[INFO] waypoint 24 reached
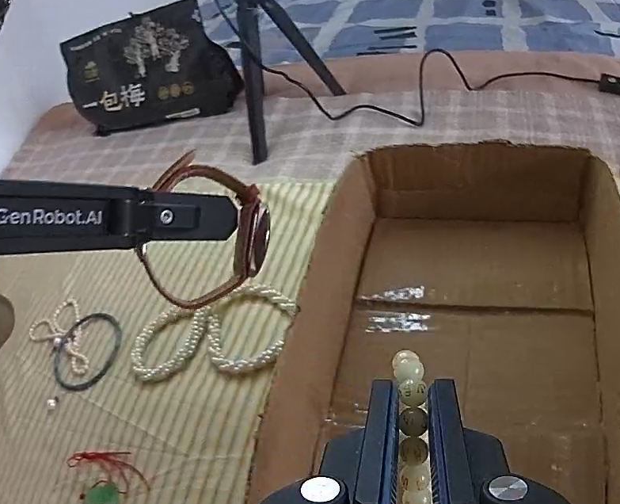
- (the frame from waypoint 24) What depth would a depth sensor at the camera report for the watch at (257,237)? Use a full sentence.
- The distance between the lens and the watch at (257,237) is 20.4 cm.
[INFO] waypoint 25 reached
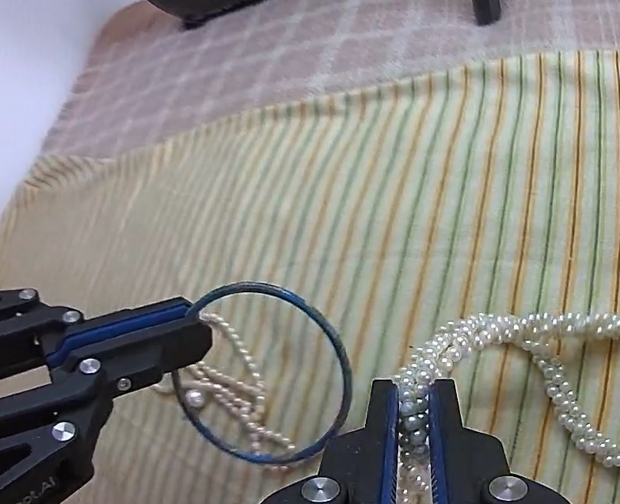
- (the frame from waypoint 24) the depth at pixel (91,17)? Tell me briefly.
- The depth at pixel (91,17) is 80.3 cm.
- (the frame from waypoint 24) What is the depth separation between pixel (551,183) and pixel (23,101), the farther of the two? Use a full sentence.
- Taking pixel (551,183) as the reference, pixel (23,101) is farther away by 40.0 cm.
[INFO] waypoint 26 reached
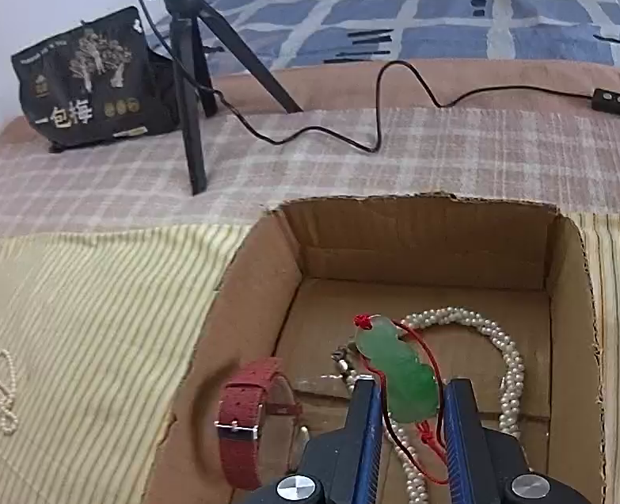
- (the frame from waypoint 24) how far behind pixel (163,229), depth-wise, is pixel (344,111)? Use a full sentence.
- The offset in depth of pixel (344,111) relative to pixel (163,229) is 32.8 cm.
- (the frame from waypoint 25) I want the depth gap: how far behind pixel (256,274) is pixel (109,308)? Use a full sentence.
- Relative to the camera, pixel (109,308) is deeper than pixel (256,274) by 5.2 cm.
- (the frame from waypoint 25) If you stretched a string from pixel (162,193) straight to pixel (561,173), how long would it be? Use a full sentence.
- The real-world distance between pixel (162,193) and pixel (561,173) is approximately 23.7 cm.
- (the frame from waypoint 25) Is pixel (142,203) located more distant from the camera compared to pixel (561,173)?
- Yes.
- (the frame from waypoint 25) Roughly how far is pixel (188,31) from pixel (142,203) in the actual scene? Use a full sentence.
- Taking depth into account, pixel (188,31) and pixel (142,203) are 21.2 cm apart.
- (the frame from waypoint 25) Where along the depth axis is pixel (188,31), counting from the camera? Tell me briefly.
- Measured from the camera, pixel (188,31) is 43.0 cm away.
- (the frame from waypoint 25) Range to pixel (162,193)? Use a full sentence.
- From where the picture was taken, pixel (162,193) is about 30.7 cm away.
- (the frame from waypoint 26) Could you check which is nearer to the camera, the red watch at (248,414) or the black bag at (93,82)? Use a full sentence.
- Of the red watch at (248,414) and the black bag at (93,82), the lower depth value goes to the red watch.
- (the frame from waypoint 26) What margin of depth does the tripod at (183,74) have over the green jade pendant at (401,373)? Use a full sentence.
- The additional distance from the camera to the tripod at (183,74), beyond the green jade pendant at (401,373), is 27.1 cm.
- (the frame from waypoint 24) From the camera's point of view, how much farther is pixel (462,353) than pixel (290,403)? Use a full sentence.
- From the camera, pixel (462,353) is more distant than pixel (290,403) by 3.6 cm.
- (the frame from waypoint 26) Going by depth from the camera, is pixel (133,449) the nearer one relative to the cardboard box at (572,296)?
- No.
